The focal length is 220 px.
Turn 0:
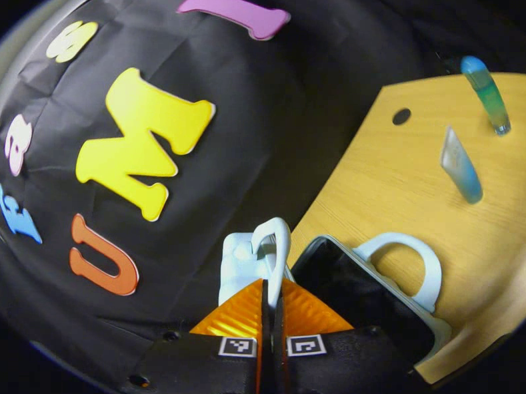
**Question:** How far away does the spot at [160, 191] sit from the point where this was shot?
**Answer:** 44.9 centimeters

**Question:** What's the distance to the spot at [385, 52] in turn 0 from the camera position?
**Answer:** 40.1 centimeters

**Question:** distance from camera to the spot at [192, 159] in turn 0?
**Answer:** 43.6 centimeters

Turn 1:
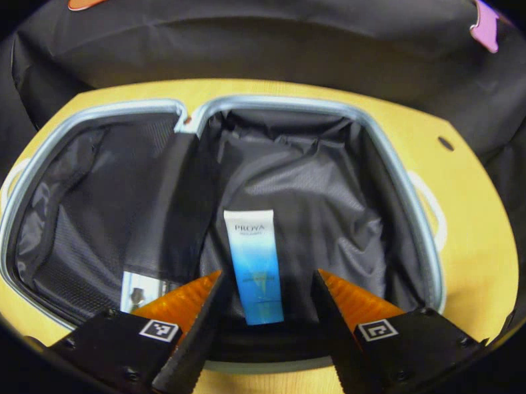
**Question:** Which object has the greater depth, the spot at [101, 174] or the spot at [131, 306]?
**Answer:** The spot at [101, 174]

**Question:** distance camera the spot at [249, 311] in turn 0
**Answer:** 9.5 centimeters

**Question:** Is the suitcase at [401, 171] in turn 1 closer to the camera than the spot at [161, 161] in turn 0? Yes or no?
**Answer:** Yes

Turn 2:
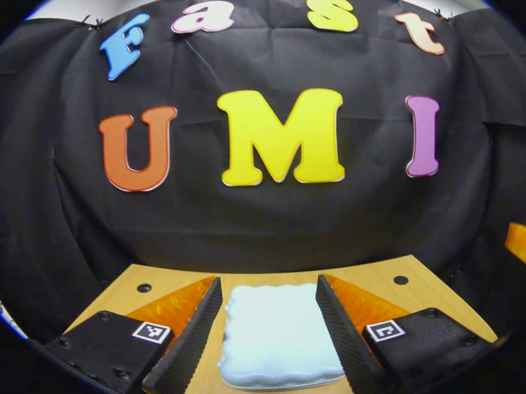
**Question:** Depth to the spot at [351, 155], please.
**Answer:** 52.2 centimeters

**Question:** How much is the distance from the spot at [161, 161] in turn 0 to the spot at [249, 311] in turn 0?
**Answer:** 42.7 centimeters

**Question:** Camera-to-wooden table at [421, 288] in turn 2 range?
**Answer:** 44.1 centimeters

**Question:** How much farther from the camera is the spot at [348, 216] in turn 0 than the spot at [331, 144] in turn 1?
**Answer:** 13.9 centimeters

